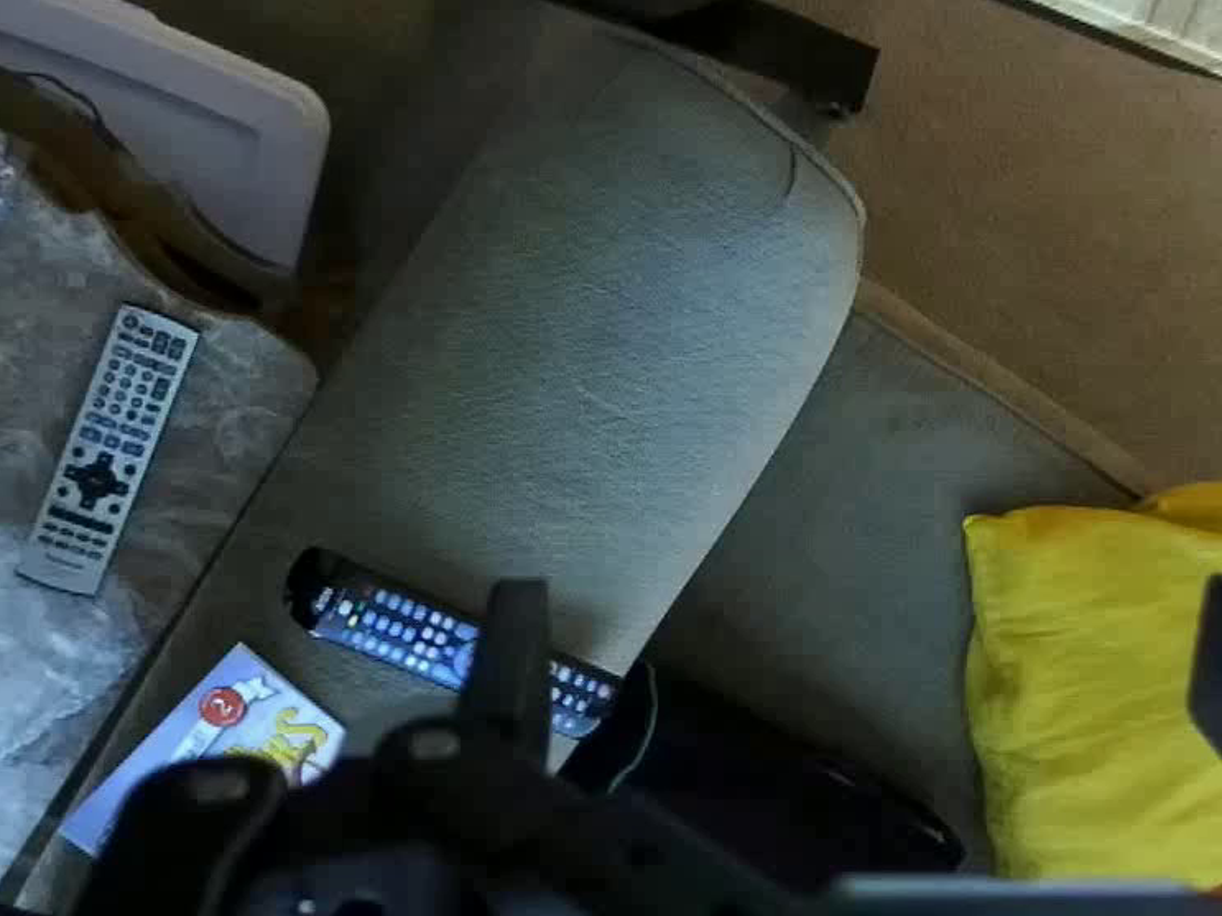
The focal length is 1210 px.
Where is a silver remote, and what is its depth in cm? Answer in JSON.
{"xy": [111, 449], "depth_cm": 78.0}
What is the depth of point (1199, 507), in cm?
107.5
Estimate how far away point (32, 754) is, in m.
0.846
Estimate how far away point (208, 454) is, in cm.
81.6
